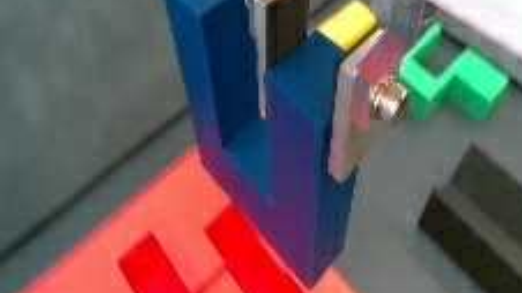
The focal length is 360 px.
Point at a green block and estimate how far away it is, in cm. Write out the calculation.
Location: (472, 81)
Endpoints: (423, 118), (473, 49)
Size in the image = √((473 - 423)² + (118 - 49)²) = 85 px
True size ≈ 10.3 cm
Depth = focal length · true size / size in the image = 360 · 10.3 / 85 = 43.6 cm
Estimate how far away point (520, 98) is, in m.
0.48
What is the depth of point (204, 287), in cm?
30.3
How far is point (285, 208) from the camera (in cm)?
19.1
